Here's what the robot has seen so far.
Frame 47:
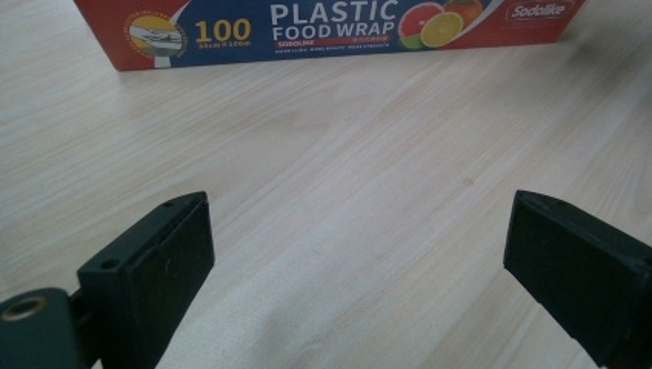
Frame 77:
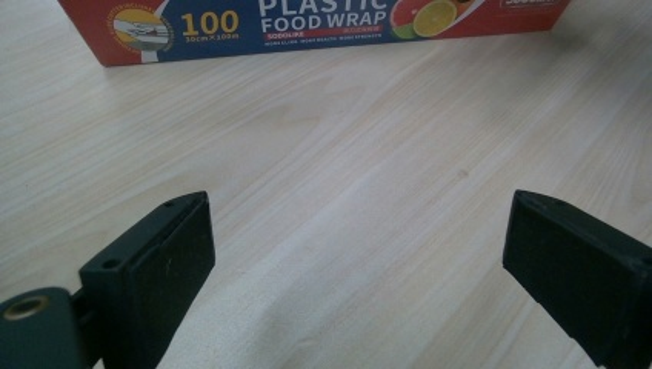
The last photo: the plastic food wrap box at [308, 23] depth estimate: 22.5 cm
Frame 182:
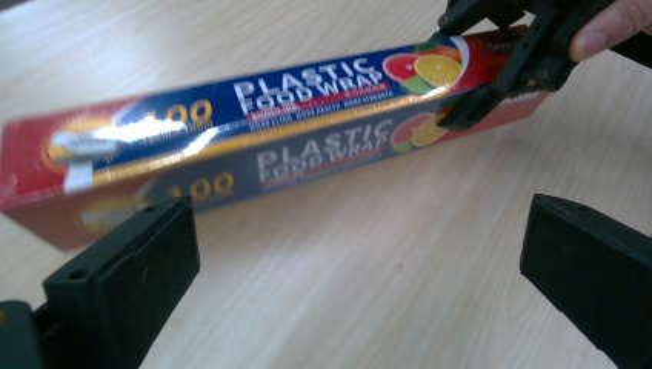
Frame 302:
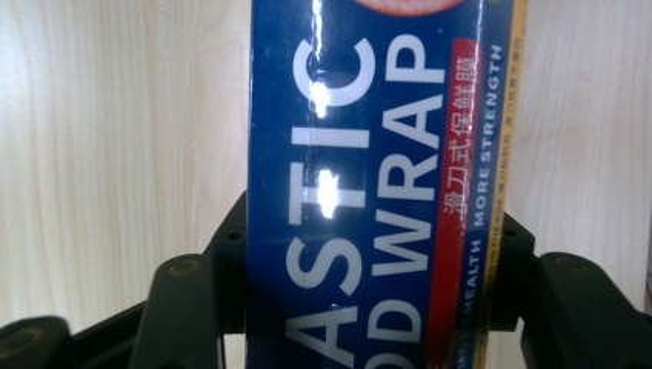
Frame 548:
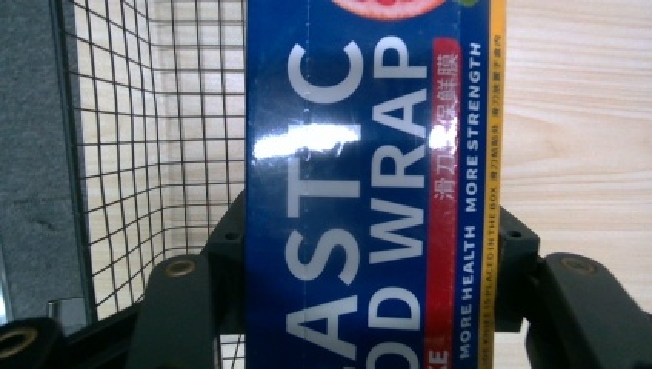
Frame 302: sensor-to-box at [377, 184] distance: 6.4 cm
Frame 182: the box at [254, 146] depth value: 17.4 cm
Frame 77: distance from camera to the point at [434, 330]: 15.3 cm
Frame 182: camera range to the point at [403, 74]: 20.6 cm
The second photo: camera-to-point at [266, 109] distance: 21.2 cm
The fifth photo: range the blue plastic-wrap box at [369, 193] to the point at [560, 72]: 20.5 cm
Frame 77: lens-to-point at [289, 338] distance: 14.9 cm
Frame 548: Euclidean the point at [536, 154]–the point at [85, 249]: 24.6 cm
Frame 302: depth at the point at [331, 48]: 6.1 cm
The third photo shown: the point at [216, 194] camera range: 19.6 cm
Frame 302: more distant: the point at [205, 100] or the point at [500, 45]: the point at [205, 100]
